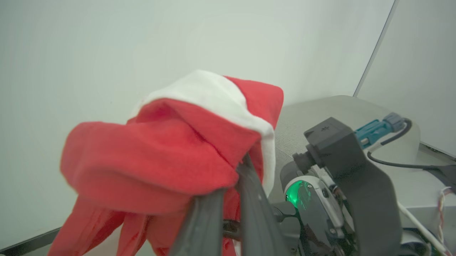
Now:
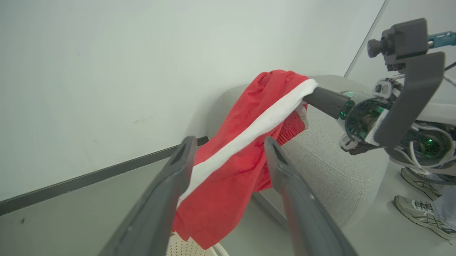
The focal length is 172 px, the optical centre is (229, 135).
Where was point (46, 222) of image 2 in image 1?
out of view
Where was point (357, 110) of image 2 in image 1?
moved
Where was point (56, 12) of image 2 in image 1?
[92, 73]
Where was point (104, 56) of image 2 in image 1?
[130, 104]
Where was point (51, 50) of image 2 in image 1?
[86, 103]
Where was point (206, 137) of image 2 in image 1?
hidden
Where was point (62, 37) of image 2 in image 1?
[95, 92]
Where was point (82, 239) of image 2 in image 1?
out of view
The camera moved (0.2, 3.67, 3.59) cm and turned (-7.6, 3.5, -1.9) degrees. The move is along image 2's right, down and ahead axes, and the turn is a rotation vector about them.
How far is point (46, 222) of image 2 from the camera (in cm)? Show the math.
Same point in image 1: out of view, so can't triangulate
Depth by eye ≈ 44.8 cm
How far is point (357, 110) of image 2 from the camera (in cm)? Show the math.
Same point in image 1: it moved, so can't triangulate
Depth by eye ≈ 18.3 cm
